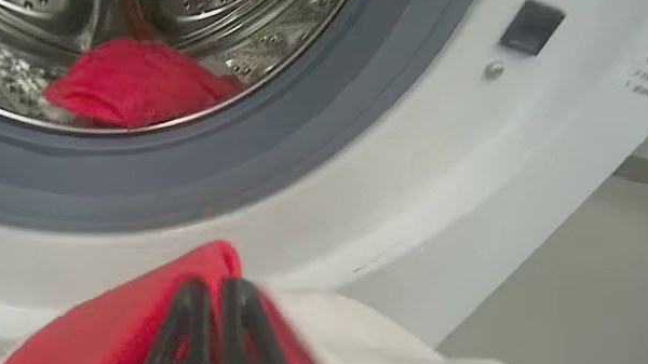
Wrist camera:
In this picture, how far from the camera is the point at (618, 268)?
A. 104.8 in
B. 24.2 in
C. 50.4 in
C
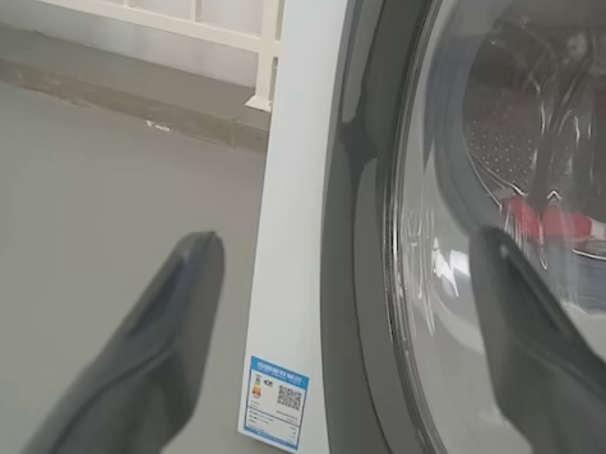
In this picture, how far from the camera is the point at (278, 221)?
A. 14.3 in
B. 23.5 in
B
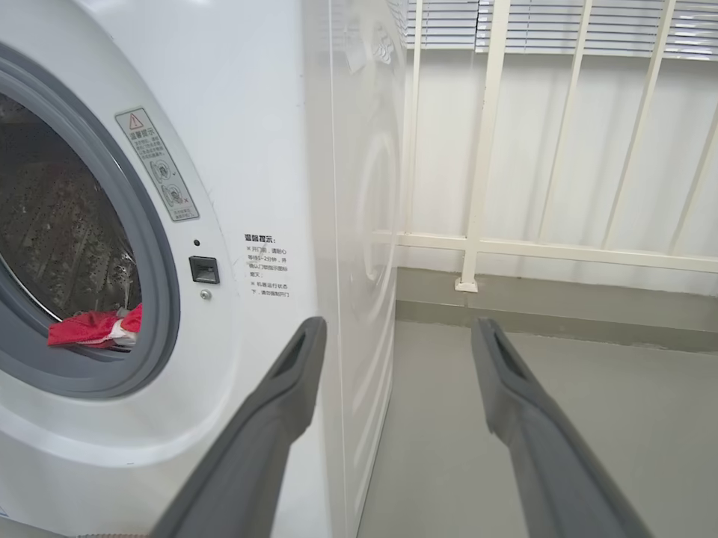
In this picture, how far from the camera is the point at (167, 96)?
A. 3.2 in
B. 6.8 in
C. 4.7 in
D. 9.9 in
D
